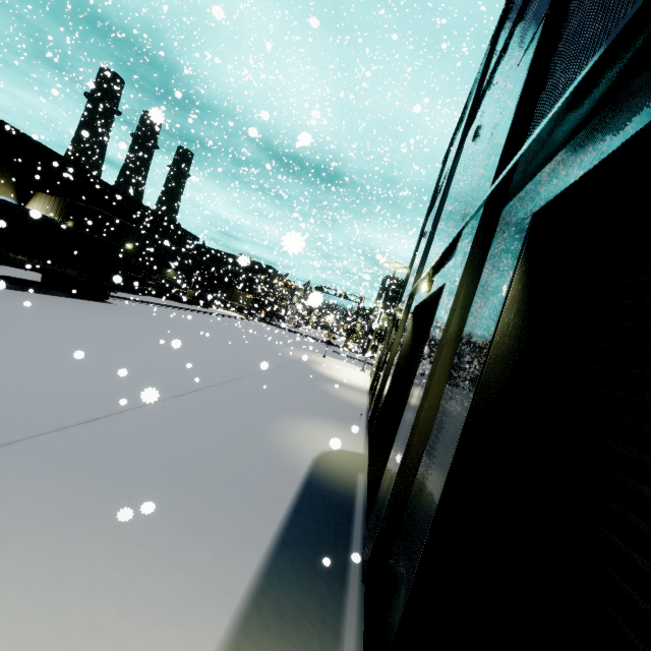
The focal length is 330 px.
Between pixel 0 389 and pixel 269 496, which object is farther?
pixel 0 389

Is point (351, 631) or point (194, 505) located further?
point (194, 505)

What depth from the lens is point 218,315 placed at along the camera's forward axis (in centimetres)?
4172

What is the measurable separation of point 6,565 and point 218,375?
9.86m

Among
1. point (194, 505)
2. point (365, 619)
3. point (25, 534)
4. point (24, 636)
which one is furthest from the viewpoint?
point (194, 505)

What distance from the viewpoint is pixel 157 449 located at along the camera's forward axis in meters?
5.48

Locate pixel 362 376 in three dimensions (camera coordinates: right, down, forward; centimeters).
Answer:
(286, 396, 2506)

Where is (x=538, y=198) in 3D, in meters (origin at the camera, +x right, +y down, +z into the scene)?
(1.88, -1.12, 2.87)

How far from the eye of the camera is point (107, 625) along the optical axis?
264 centimetres

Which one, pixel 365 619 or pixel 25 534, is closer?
pixel 25 534

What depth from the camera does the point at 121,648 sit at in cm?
250

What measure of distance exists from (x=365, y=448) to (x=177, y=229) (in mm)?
51664

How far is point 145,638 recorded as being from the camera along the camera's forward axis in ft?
8.61

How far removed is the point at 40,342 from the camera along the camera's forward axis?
32.1 ft

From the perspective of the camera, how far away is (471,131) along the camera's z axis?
1078cm

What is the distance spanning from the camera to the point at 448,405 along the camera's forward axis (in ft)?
11.7

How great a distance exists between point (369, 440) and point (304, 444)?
307 centimetres

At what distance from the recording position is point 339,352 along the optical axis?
43.7 m

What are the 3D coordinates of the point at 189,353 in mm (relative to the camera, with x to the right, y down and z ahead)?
(-6206, 1278, 14875)

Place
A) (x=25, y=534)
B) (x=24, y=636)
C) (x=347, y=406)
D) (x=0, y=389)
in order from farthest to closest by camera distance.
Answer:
(x=347, y=406) → (x=0, y=389) → (x=25, y=534) → (x=24, y=636)

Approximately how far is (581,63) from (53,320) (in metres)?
16.4

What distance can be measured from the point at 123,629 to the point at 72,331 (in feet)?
41.3

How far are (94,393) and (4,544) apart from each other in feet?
16.6
